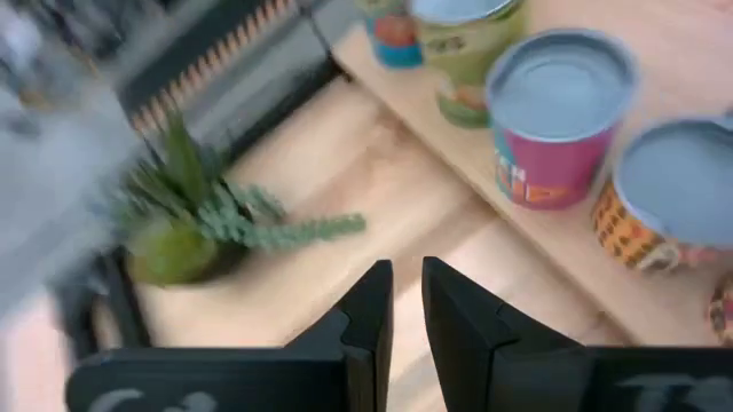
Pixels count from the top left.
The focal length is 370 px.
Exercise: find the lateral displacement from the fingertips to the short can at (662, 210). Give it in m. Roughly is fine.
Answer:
0.12 m right.
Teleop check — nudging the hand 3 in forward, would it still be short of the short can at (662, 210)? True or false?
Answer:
False.
